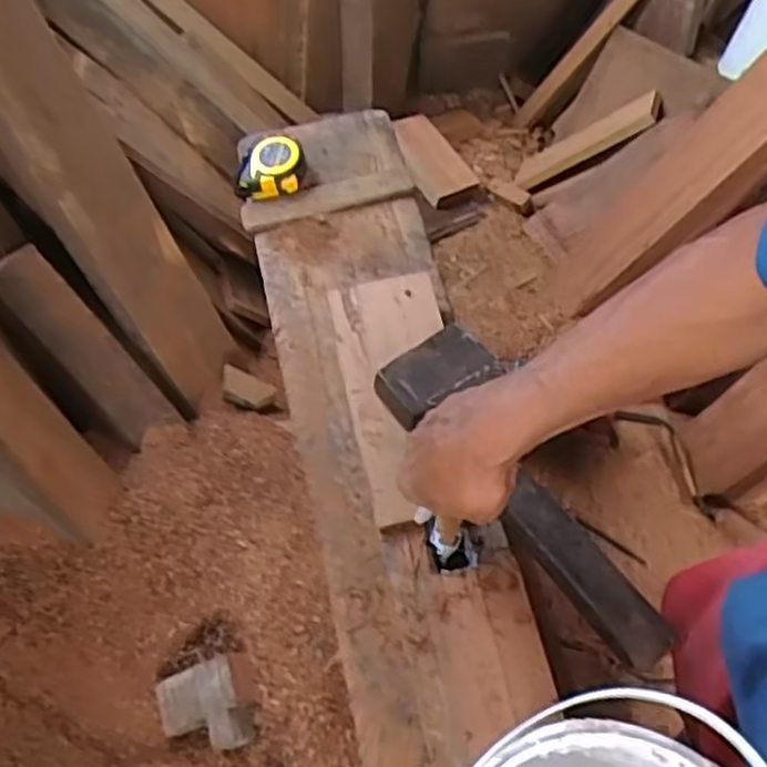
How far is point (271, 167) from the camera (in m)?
0.898
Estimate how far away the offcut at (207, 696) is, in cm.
87.7
